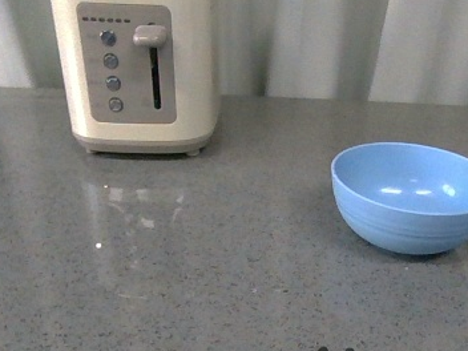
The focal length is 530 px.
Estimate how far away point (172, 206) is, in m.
0.479
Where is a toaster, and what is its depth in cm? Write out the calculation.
Pixel: (136, 12)
Edges: (59, 52), (216, 52)
Size in pixels = 216 - 59 = 157 px
True size ≈ 14.6 cm
Distance from the camera = focal length * true size / size in pixels = 530 * 14.6 / 157 = 49.3 cm
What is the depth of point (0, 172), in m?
0.529
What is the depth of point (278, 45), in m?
0.737
